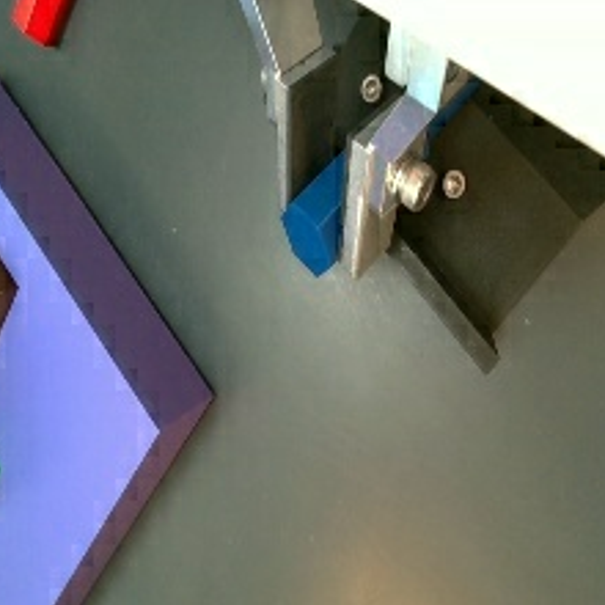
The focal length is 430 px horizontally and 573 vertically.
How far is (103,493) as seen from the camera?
0.717 ft

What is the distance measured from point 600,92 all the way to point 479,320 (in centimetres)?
13.5

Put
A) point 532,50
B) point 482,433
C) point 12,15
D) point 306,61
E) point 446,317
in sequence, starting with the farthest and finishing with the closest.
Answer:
point 12,15
point 482,433
point 446,317
point 306,61
point 532,50

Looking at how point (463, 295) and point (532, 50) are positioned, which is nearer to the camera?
point (532, 50)

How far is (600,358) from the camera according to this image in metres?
0.19

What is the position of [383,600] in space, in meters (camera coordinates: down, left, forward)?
(0.120, -0.044, 0.229)

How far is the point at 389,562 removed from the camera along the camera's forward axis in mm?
226

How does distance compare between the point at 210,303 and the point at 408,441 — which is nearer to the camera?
the point at 408,441

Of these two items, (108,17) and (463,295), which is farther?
(108,17)

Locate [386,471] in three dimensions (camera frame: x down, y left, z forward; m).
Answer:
(0.066, -0.044, 0.223)

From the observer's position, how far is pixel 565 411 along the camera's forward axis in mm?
192

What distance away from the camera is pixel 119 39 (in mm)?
256

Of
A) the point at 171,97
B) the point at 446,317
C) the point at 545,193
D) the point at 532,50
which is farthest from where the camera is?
the point at 171,97

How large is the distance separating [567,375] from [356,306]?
3.90 inches

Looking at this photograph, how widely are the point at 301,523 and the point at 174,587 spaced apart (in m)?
0.10

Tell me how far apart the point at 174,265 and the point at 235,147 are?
64mm

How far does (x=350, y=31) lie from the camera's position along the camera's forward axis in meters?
0.21

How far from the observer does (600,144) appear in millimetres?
64

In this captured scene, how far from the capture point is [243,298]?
242mm

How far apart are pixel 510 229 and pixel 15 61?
31.4 cm

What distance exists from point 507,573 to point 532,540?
1.8cm

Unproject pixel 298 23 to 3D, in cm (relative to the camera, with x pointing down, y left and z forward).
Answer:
(-6.1, 0.1, 12.6)

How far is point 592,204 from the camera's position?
6.75 inches
